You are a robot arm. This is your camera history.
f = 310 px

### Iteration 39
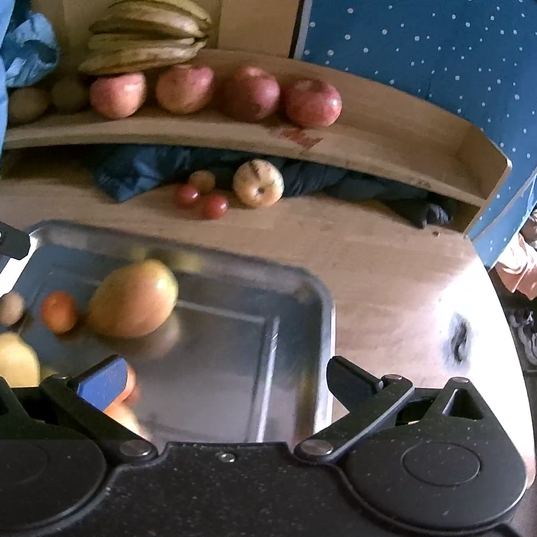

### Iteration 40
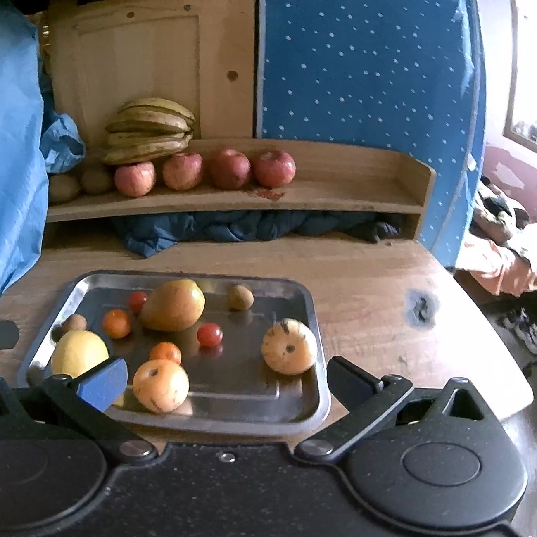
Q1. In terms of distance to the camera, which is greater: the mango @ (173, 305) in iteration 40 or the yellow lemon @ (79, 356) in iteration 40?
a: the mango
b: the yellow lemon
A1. a

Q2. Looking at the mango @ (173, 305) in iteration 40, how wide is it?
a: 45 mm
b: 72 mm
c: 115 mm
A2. b

